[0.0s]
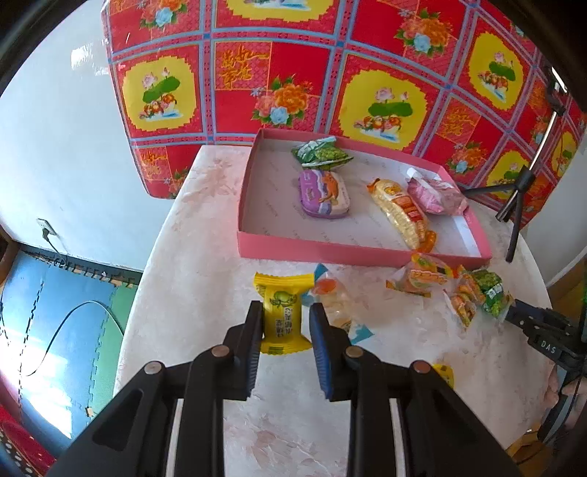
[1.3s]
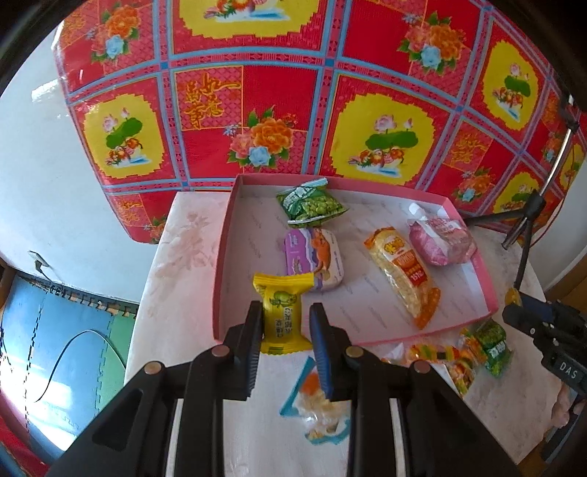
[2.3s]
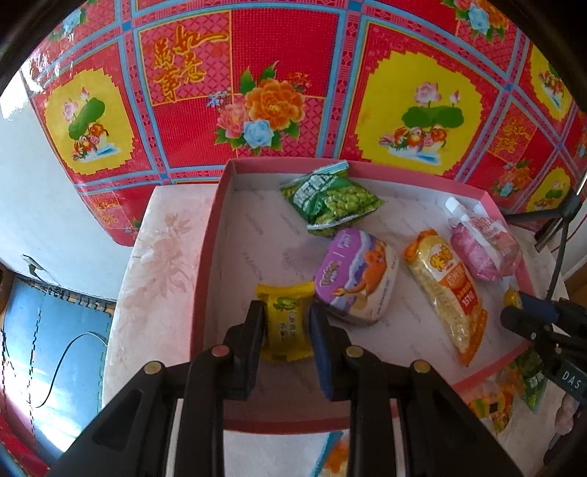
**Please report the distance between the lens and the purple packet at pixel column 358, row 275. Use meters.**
0.127 m, roughly.

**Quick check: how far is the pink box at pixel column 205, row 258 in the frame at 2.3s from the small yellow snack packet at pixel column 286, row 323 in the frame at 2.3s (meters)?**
Looks like 0.055 m.

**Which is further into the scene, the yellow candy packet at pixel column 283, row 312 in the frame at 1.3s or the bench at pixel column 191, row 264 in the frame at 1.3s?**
The bench is the more distant one.

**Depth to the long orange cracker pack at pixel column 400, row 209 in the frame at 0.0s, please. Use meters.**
The long orange cracker pack at pixel column 400, row 209 in the frame at 0.0s sits about 0.207 m away.

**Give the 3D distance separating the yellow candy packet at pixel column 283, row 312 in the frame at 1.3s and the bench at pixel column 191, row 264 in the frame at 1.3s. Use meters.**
approx 0.119 m

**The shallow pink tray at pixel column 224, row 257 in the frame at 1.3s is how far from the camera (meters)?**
Roughly 0.177 m.

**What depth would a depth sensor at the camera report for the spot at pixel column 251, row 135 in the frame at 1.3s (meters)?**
It's about 0.201 m away.

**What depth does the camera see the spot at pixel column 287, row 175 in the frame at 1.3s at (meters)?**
0.230 m from the camera.

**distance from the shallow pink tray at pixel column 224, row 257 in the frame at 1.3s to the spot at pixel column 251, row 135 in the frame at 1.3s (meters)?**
Looks like 0.124 m.

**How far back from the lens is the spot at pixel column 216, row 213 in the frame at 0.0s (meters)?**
The camera is 0.202 m from the spot at pixel column 216, row 213 in the frame at 0.0s.

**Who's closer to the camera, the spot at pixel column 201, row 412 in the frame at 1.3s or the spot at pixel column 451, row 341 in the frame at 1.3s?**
The spot at pixel column 201, row 412 in the frame at 1.3s is closest.

